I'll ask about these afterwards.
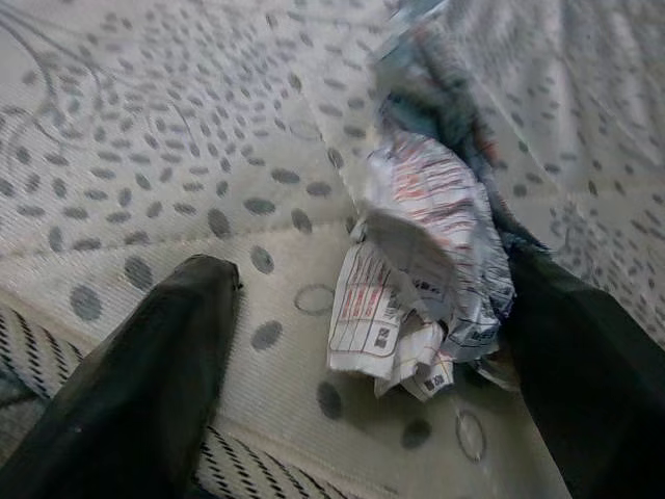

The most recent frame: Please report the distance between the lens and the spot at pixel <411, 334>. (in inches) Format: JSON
{"value_in": 3.4}
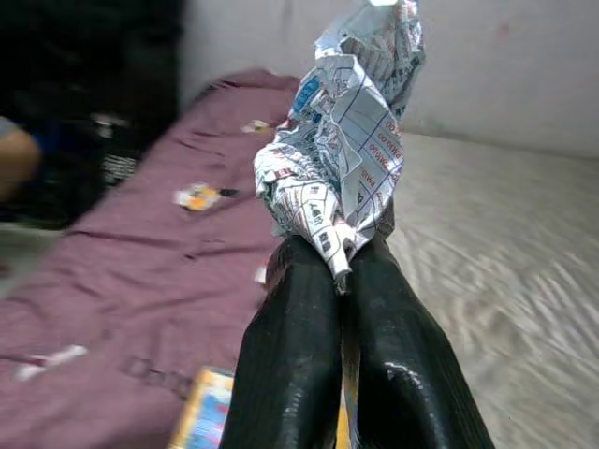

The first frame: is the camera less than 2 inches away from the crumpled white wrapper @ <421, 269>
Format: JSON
{"value": false}
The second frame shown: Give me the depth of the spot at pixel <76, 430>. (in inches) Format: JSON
{"value_in": 14.2}
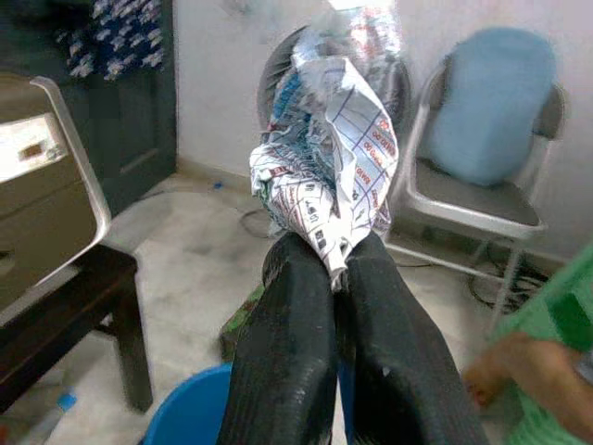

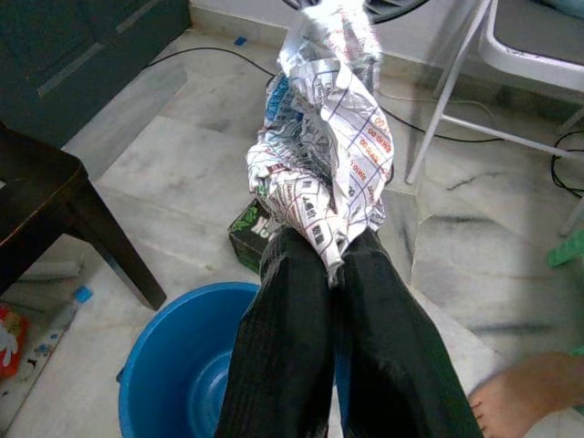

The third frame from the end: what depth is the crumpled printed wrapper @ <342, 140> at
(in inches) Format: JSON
{"value_in": 3.6}
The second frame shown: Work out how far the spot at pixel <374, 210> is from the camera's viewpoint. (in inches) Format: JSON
{"value_in": 3.4}
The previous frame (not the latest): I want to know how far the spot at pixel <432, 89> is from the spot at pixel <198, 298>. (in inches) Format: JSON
{"value_in": 37.2}
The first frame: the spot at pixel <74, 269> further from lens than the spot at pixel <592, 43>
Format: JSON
{"value": false}
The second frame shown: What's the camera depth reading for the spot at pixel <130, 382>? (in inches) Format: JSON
{"value_in": 16.0}
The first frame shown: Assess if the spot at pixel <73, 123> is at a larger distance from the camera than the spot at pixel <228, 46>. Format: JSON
{"value": false}
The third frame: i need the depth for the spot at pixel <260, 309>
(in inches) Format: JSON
{"value_in": 2.5}
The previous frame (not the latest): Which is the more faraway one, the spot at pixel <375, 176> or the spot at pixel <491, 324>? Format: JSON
{"value": "spot at pixel <491, 324>"}
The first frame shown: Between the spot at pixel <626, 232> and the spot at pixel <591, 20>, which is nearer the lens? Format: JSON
{"value": "spot at pixel <626, 232>"}
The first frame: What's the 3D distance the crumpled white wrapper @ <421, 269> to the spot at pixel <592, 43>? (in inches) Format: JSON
{"value_in": 10.0}
